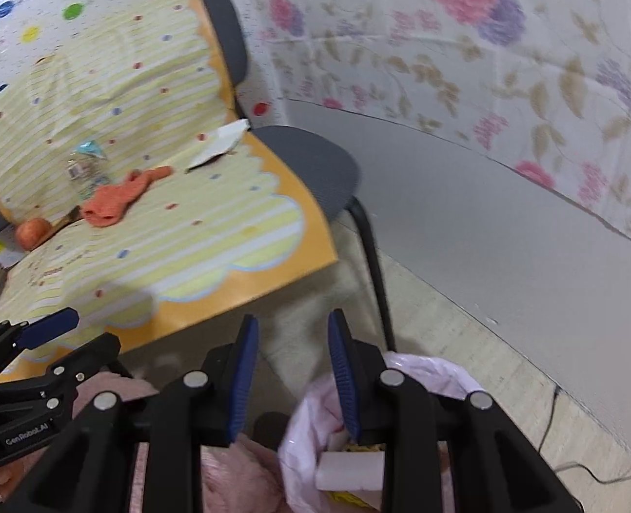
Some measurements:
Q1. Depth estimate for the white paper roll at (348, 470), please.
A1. 331 mm

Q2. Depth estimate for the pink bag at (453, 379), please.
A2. 338 mm

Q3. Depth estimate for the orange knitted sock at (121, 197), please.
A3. 389 mm

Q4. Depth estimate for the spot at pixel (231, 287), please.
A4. 280 mm

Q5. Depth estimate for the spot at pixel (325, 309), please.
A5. 782 mm

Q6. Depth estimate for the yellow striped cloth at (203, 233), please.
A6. 306 mm

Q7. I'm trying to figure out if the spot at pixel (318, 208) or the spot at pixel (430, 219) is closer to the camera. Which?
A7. the spot at pixel (318, 208)

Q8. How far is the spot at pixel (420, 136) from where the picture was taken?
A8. 527 mm

